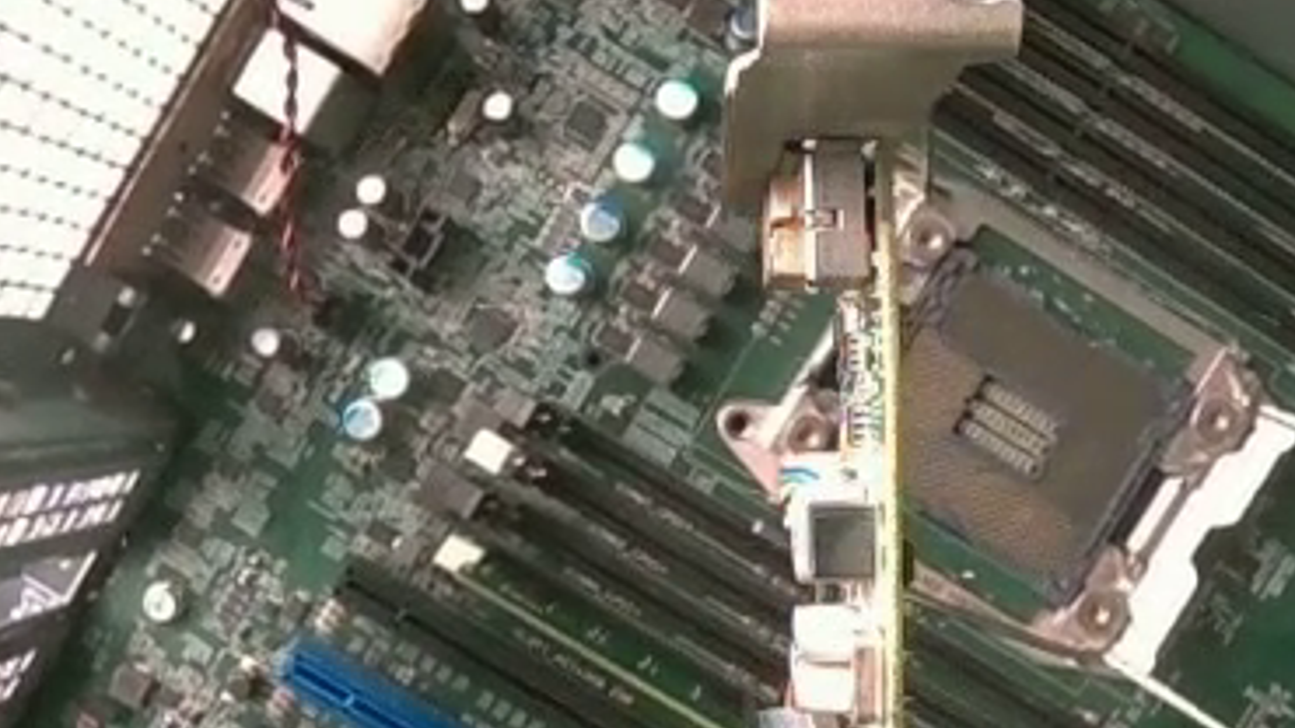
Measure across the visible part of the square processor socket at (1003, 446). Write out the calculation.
Physical size ≈ 4.7 cm
Edge pixels: (956, 528), (1070, 331)
Size in the image = √((1070 − 956)² + (528 − 331)²) = 228 px
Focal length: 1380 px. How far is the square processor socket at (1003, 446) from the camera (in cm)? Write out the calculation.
Distance from the camera = focal length × physical size / size in the image = 1380 × 4.7 / 228 = 28.4 cm
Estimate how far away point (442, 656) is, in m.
0.280
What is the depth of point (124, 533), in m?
0.281
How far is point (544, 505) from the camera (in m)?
0.277
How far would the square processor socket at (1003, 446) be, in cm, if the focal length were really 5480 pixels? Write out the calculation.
Distance from the camera = focal length × physical size / size in the image = 5480 × 4.7 / 228 = 113.0 cm
